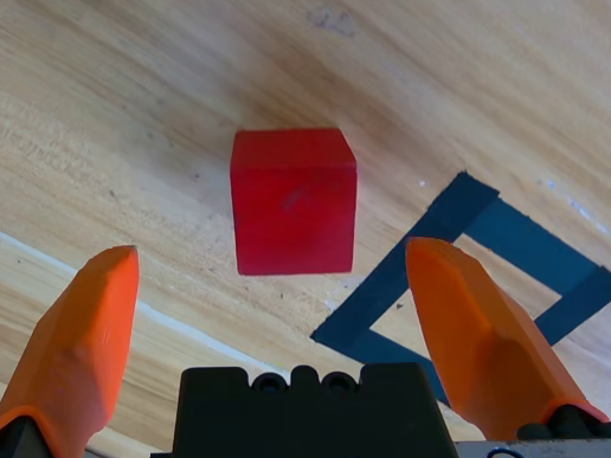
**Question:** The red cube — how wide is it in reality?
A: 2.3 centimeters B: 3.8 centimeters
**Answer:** B

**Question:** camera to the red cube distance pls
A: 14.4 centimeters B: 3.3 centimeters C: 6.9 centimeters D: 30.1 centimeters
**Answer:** A

